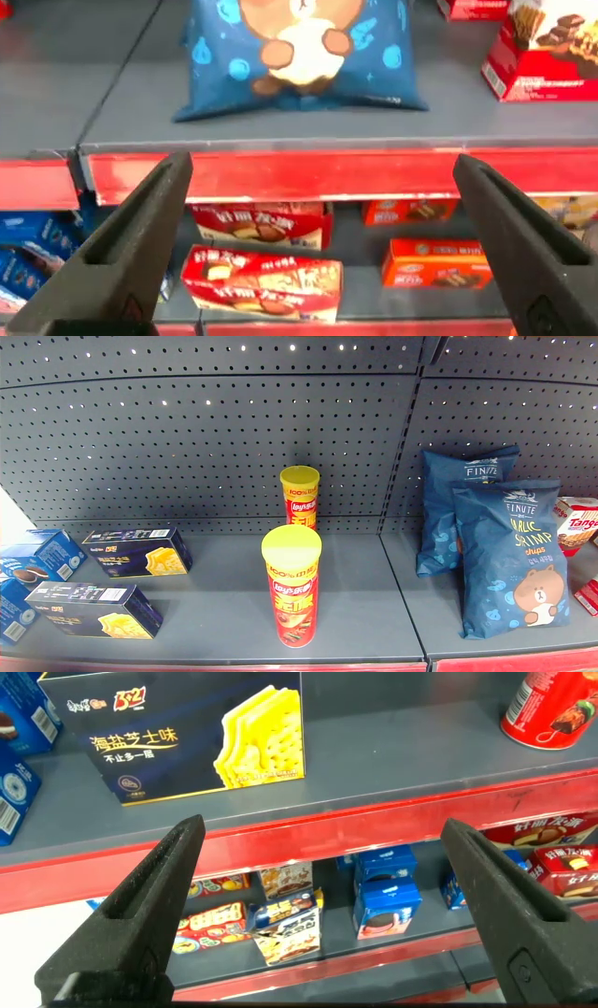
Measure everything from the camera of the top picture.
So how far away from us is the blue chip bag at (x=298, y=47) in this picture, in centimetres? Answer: Around 23.3 centimetres.
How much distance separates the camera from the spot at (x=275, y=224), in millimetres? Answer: I'd estimate 605 millimetres.
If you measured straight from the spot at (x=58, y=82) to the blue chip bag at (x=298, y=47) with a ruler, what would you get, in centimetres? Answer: It comes to 24.1 centimetres.
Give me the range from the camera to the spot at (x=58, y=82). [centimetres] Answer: 32.1 centimetres, roughly.
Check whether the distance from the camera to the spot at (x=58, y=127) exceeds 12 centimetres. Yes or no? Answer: yes
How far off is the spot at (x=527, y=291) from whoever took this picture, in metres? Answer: It's about 0.081 metres away.
